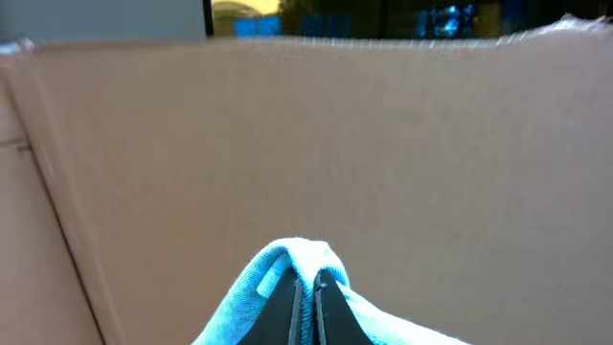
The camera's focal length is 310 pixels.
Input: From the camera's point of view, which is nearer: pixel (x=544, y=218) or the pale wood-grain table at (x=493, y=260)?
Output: No pale wood-grain table in this image.
